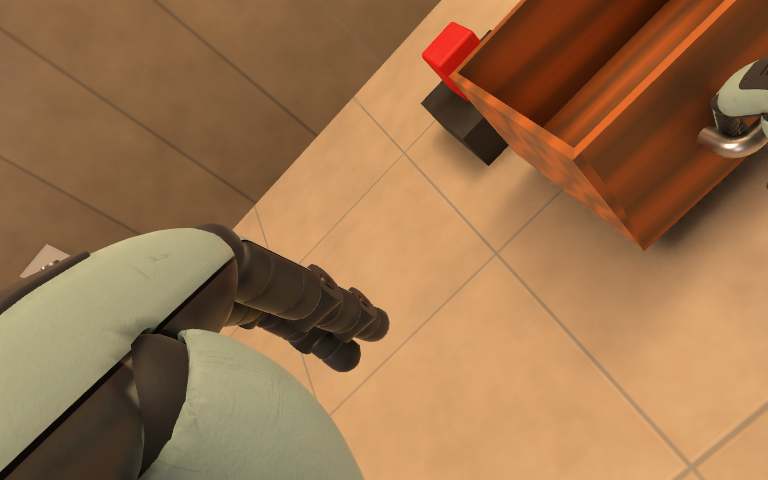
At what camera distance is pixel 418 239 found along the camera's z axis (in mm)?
770

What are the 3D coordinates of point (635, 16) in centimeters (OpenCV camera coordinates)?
(27.6, -24.6, 62.7)

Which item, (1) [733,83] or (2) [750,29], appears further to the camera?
(2) [750,29]

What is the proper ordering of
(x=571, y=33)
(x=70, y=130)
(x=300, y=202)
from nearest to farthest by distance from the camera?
1. (x=571, y=33)
2. (x=300, y=202)
3. (x=70, y=130)

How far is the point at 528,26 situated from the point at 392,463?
0.481 meters

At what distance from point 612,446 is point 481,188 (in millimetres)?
363

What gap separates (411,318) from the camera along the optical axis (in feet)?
2.301

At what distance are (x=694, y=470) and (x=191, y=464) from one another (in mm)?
456

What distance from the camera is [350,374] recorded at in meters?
0.724

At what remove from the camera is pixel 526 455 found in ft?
1.686

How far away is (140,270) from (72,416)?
30 mm

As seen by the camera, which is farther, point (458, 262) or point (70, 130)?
point (70, 130)

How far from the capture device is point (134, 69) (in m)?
1.550

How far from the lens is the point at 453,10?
1.033 meters

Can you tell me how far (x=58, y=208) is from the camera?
1.674 m

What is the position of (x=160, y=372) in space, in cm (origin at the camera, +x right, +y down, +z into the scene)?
(-2.9, 1.7, 7.3)

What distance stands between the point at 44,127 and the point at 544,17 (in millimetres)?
1454

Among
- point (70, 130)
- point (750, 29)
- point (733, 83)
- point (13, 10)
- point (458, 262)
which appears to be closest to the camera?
point (733, 83)

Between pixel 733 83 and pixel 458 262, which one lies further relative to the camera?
pixel 458 262

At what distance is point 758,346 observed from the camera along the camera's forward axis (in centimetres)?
43.5

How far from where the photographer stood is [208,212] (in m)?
1.837

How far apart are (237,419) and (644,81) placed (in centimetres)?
42.4

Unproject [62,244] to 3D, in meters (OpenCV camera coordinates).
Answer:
(-0.977, 0.014, 1.733)
